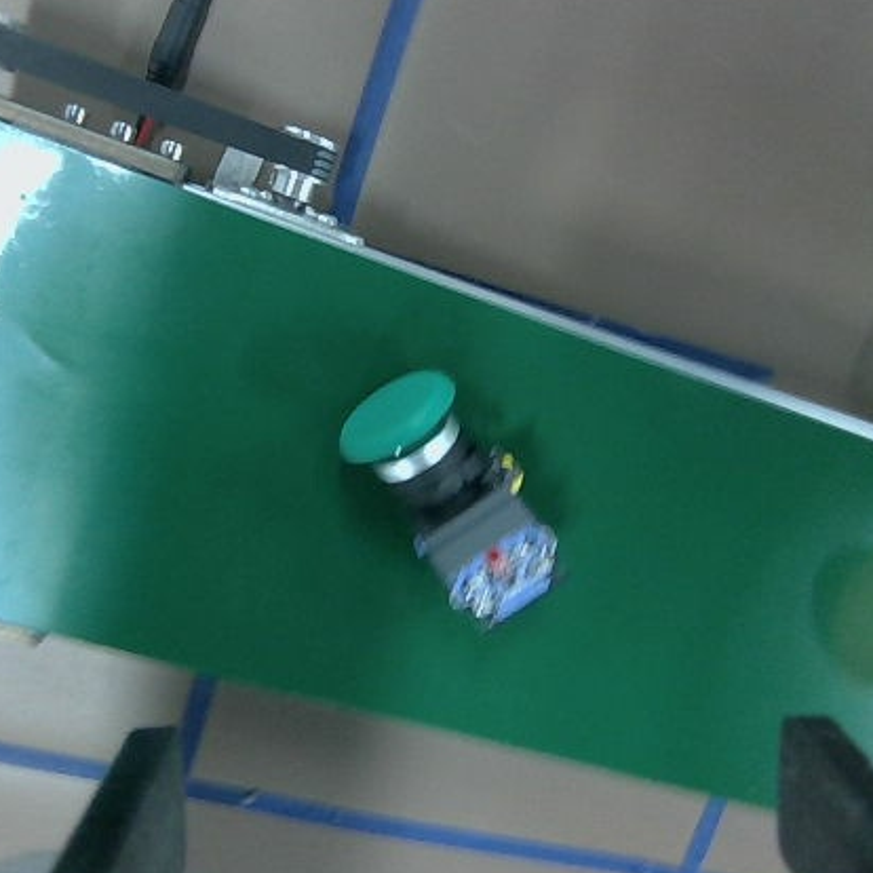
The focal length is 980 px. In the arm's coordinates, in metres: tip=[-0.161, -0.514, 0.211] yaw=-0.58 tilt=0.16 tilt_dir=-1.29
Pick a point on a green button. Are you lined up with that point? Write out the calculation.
Green button: at (393, 422)
Spot straight below the gripper: (381, 479)
Gap right in the image ~ 0.003 m
Gap up in the image ~ 0.019 m
Image right, in the arm's axes = (cos(yaw), sin(yaw)) = (cos(-0.58), sin(-0.58)) = (0.836, -0.548)
Image up, in the arm's axes = (-sin(yaw), cos(yaw)) = (0.548, 0.836)
Move = gap right * image right + gap up * image up = 0.003 * (0.836, -0.548) + 0.019 * (0.548, 0.836) = (0.013, 0.014) m
Goal = tip + move = (-0.161, -0.514) + (0.013, 0.014) = (-0.148, -0.500) m
Length of the move = sqrt(0.013**2 + 0.014**2) = 0.019 m
Lined up (within 0.02 m)? 0.019 < 0.02, so yes
